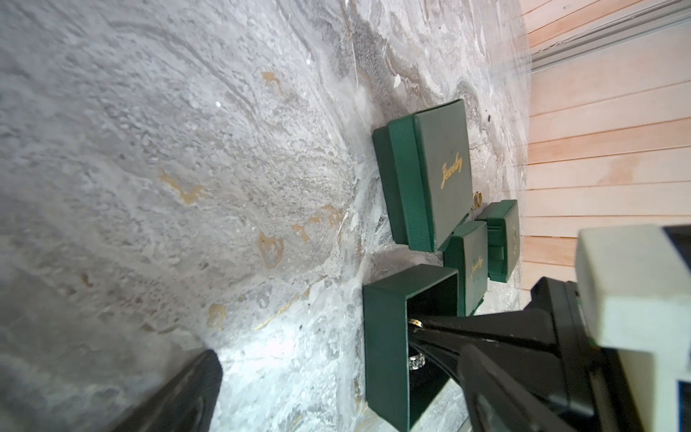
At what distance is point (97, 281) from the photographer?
72 millimetres

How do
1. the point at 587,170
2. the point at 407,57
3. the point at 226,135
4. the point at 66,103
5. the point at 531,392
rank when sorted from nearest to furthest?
the point at 66,103 < the point at 226,135 < the point at 531,392 < the point at 407,57 < the point at 587,170

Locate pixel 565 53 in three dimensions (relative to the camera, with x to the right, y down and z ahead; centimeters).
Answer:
(55.8, -38.7, 59.5)

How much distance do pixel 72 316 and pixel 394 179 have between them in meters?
0.158

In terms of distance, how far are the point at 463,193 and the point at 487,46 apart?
0.288 metres

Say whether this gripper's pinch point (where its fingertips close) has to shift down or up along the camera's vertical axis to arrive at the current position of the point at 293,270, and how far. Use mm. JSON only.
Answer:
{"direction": "up", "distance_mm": 27}

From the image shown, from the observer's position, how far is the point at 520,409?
6.4cm

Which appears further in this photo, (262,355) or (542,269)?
(542,269)

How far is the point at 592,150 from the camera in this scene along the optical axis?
57.4cm

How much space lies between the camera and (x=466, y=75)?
290mm

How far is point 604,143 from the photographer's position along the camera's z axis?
562 mm

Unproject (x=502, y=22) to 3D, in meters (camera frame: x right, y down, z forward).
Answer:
(0.273, -0.311, 0.403)

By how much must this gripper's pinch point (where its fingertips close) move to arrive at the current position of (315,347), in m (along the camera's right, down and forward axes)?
(-0.013, 0.014, 0.037)

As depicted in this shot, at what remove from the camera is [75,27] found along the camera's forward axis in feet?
0.224

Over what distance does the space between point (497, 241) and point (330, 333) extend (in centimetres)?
26.3

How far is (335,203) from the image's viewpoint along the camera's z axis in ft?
0.463

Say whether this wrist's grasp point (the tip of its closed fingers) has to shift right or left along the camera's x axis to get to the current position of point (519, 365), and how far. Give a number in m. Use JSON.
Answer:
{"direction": "right", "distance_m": 0.097}

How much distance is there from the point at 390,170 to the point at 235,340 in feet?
0.418

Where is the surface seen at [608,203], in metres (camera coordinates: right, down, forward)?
(0.619, -0.037, 0.555)

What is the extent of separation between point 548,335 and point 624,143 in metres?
0.701

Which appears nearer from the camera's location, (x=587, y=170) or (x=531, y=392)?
(x=531, y=392)

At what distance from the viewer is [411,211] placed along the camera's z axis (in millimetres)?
162

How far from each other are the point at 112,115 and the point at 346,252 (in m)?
0.116

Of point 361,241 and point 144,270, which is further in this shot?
point 361,241

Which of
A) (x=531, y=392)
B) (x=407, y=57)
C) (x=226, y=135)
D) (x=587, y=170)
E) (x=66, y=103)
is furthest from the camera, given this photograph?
(x=587, y=170)

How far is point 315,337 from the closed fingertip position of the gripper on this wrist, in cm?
4.0

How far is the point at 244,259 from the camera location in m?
0.104
